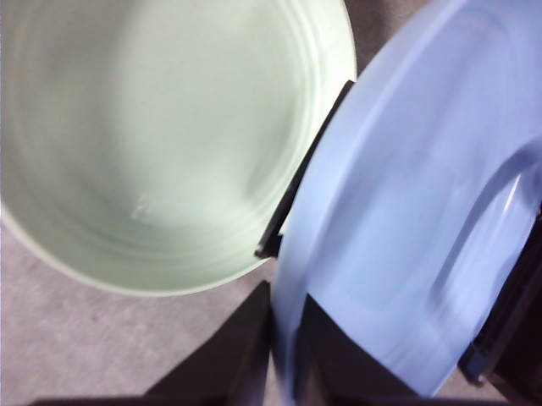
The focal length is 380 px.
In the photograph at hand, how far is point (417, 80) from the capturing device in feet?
0.41

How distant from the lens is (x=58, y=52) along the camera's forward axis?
167 millimetres

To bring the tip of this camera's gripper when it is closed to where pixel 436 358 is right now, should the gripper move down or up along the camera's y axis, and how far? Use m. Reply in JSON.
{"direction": "down", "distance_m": 0.058}

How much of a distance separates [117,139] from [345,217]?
0.13m

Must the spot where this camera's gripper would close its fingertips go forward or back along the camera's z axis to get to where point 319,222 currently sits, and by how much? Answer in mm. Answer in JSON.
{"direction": "back", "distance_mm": 33}

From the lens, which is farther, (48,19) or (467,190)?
(467,190)

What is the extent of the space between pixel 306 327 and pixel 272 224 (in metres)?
0.09

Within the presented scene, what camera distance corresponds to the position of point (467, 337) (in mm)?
224

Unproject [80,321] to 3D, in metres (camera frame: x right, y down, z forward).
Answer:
(-0.148, 0.090, 0.288)

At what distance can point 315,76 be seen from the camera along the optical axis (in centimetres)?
23.4

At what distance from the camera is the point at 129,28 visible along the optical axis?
0.18m

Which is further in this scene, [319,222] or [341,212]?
[341,212]

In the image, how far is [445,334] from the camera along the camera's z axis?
0.719 ft

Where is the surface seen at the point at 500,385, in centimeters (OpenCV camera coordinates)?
(12.9, 10.6, 22.0)

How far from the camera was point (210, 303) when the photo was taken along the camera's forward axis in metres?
0.27

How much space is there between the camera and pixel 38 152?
0.17 m

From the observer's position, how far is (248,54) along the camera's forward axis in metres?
0.22

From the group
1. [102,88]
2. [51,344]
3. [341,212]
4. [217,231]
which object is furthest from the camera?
[51,344]

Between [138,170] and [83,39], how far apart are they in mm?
68

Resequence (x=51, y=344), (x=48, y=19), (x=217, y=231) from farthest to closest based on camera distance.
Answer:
(x=51, y=344) > (x=217, y=231) > (x=48, y=19)

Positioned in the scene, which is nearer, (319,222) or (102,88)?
(319,222)

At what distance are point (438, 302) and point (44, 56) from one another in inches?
9.09

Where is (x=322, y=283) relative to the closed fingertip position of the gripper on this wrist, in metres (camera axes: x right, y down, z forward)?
(0.016, 0.002, 0.024)

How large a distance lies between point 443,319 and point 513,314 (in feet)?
0.16

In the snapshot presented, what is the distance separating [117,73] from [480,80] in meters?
0.16

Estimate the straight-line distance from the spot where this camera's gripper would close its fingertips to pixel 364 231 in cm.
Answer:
4.8

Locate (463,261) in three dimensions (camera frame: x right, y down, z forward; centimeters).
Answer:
(10.7, 3.5, 22.2)
